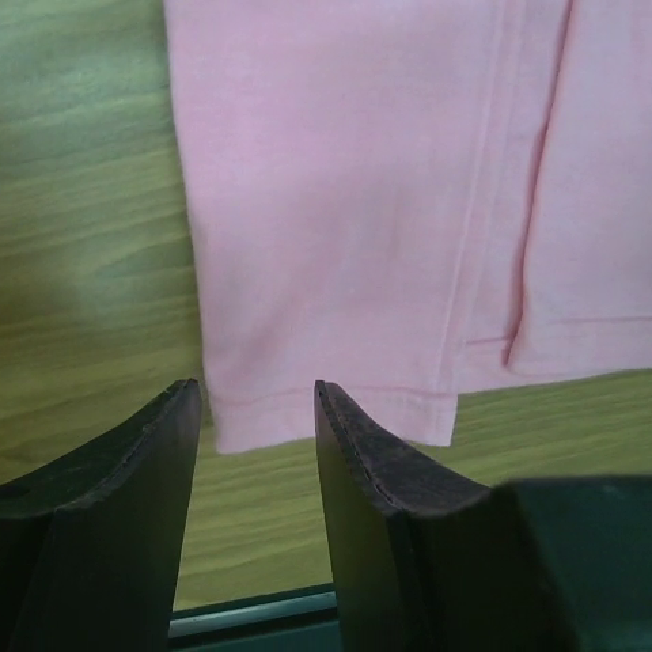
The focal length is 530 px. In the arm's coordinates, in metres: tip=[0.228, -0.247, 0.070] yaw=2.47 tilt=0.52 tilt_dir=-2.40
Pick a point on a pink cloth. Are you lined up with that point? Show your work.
Pink cloth: pixel (379, 170)
Going straight down, the gripper lands at: (248, 325)
Error right in the image ~ 0.047 m
Error up in the image ~ 0.055 m
Image right, in the arm's axes = (cos(yaw), sin(yaw)) = (cos(2.47), sin(2.47)) = (-0.783, 0.622)
Image up, in the arm's axes = (-sin(yaw), cos(yaw)) = (-0.622, -0.783)
Move = error right * image right + error up * image up = 0.047 * (-0.783, 0.622) + 0.055 * (-0.622, -0.783) = (-0.071, -0.014) m
Goal = tip + move = (0.228, -0.247) + (-0.071, -0.014) = (0.157, -0.261) m
Distance to move = sqrt((-0.071)**2 + (-0.014)**2) = 0.072 m
Lined up (within 0.02 m)? 0.072 >= 0.02, so no
